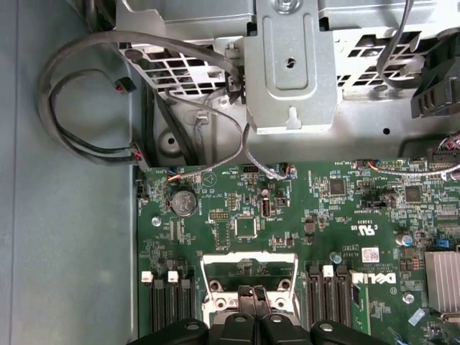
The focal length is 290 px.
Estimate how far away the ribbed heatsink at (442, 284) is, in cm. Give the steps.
Physical size ≈ 4.3 cm
Edge pixels: (442, 251), (442, 312)
Apparent size = 312 − 251 = 61 px
Distance from the camera = focal length × physical size ÷ apparent size = 290 × 4.3 ÷ 61 = 20.4 cm
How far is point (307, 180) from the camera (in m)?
0.227
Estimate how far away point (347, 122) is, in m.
0.242
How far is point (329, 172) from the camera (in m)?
0.226
